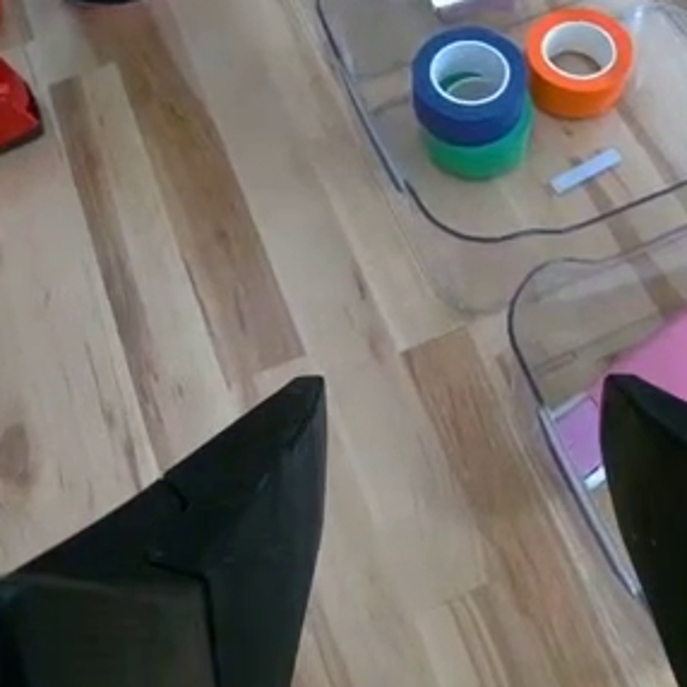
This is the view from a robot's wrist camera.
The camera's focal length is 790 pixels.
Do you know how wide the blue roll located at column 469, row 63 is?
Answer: The true width of the blue roll located at column 469, row 63 is 0.061 meters.
